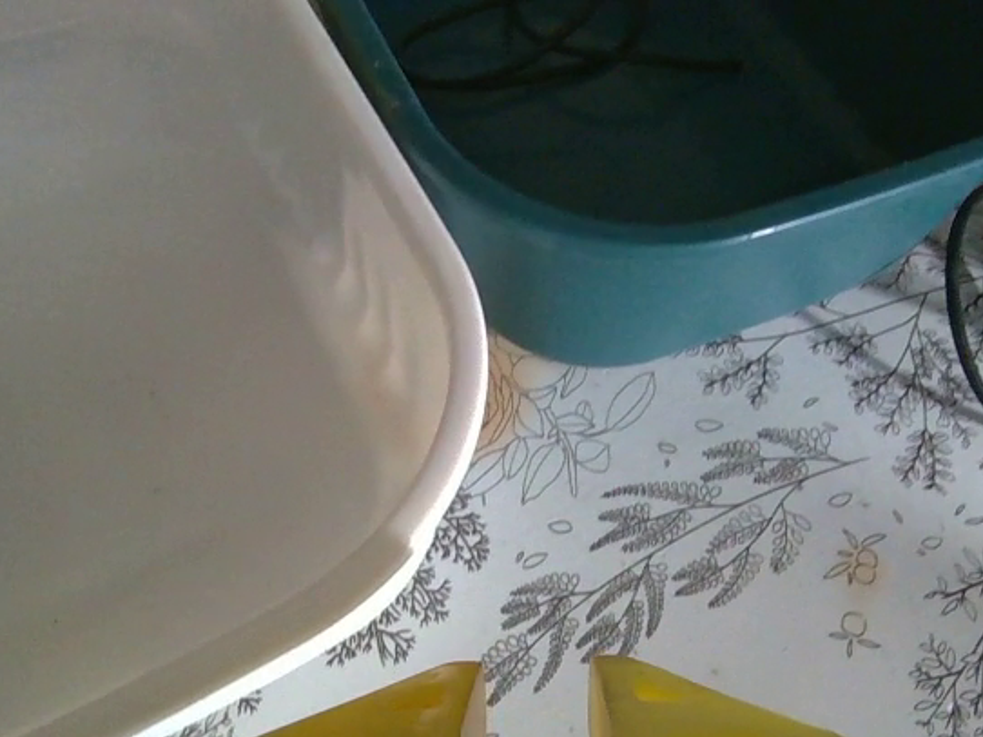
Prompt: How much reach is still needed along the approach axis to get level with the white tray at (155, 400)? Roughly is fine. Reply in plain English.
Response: Roughly 91mm.

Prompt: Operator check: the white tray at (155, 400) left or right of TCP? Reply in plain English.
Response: Left, as far as I can tell.

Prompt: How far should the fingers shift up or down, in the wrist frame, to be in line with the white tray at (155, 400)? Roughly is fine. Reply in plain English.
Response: Around 4mm up, I think.

